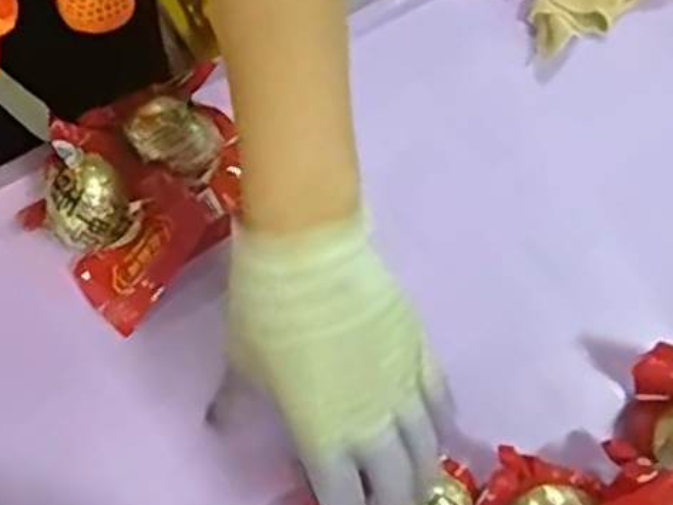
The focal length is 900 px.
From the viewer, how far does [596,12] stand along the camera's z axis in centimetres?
56.5

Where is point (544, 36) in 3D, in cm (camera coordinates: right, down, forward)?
(12.9, -13.8, 56.2)

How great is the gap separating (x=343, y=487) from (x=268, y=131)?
0.167m

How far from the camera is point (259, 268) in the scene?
0.393 meters

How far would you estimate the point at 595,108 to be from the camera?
2.569ft

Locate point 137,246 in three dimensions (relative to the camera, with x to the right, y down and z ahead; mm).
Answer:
(-117, -6, 521)

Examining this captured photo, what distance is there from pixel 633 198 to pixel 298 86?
0.466m

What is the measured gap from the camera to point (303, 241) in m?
0.387

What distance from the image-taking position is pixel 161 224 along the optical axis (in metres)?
0.513

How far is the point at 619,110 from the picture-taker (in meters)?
0.775

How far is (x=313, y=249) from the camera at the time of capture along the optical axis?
388mm

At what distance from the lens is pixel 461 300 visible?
631 mm

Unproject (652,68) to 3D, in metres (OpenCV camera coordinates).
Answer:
(0.263, -0.158, 0.760)

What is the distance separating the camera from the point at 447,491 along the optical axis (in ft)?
1.618
